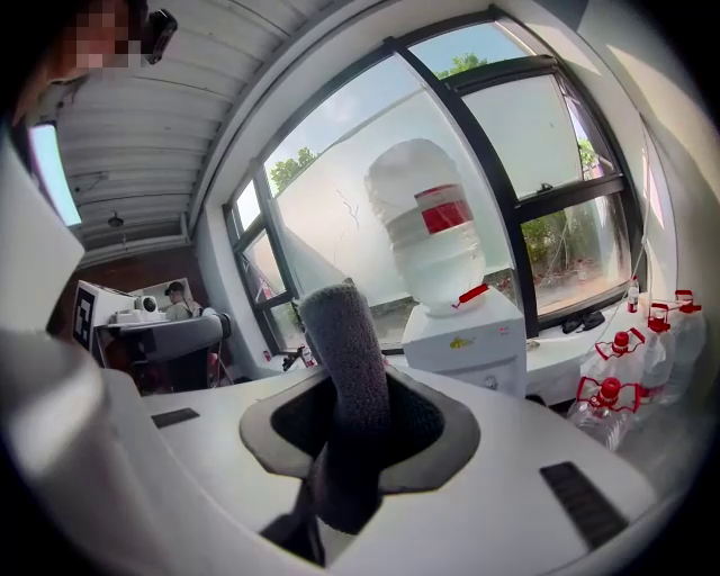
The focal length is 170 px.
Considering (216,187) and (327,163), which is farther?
(216,187)

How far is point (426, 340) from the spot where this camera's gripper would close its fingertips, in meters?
0.349

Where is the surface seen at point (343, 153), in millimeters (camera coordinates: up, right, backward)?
(960, -126, -1067)

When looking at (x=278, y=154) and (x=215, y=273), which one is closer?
(x=278, y=154)

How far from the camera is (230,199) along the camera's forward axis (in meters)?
1.894

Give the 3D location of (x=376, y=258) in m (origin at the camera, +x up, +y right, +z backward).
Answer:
(0.183, 0.107, -1.169)

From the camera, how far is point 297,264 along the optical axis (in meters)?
1.568

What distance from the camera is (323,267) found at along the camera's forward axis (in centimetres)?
141.5

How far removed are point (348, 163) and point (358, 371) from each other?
1.355 m

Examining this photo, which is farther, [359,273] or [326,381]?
[359,273]

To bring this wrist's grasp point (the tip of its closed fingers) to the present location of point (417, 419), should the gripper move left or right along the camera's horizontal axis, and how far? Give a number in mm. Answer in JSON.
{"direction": "right", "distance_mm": 33}

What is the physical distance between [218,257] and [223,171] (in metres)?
1.048

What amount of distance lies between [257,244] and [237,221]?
582 millimetres

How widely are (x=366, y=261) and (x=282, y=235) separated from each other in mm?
926

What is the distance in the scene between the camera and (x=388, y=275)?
3.790ft

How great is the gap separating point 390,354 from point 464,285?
38.31 inches

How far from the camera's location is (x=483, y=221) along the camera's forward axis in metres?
0.794

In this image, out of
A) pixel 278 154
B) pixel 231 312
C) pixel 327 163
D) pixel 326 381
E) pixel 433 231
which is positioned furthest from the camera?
pixel 231 312

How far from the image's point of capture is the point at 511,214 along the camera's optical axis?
25.62 inches

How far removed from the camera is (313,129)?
111.7 centimetres

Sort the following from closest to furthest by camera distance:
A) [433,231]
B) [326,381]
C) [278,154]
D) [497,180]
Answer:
[326,381], [433,231], [497,180], [278,154]

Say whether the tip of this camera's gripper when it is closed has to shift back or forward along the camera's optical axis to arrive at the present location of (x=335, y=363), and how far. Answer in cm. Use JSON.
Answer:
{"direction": "back", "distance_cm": 2.9}

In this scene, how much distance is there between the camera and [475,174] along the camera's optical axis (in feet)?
2.436

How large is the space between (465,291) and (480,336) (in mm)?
117

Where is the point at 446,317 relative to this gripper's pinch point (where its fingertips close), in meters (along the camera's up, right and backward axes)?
(-0.038, 0.240, -0.328)

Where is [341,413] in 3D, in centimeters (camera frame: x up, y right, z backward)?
(-6.7, -1.0, -7.6)

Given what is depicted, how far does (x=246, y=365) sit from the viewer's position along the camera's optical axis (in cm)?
211.9
